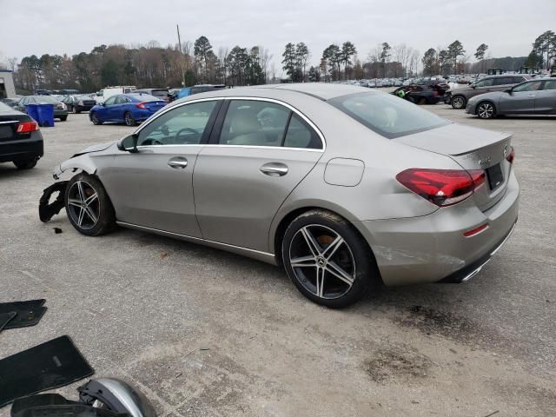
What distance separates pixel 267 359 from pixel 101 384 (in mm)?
971

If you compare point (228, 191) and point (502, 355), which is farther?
point (228, 191)

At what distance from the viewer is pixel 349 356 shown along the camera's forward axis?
2688 millimetres

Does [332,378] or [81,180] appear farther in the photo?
[81,180]

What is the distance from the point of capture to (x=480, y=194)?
2.84m

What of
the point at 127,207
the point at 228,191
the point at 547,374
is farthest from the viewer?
the point at 127,207

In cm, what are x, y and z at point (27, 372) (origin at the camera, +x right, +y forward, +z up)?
(-146, 261, -96)

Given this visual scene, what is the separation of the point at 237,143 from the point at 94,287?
5.54 ft

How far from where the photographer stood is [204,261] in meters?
4.18

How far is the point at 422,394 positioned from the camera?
7.70 feet

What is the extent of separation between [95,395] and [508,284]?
3025 millimetres

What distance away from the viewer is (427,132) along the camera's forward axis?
326 cm

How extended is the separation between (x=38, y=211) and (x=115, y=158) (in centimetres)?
199

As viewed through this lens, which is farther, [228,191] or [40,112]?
[40,112]

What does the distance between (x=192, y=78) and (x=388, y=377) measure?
241 ft

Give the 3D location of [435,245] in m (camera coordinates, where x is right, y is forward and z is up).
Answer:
(0.95, 2.69, -0.22)

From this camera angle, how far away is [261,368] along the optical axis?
8.55 ft

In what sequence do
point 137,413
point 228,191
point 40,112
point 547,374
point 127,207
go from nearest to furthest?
point 137,413 < point 547,374 < point 228,191 < point 127,207 < point 40,112

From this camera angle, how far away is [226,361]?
8.79 ft

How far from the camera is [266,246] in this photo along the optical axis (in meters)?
3.46

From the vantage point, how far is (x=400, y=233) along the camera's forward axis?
274 cm

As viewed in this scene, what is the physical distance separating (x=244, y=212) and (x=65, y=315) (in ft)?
4.95

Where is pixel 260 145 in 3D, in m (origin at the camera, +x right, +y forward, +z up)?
(-0.14, 3.45, 0.49)
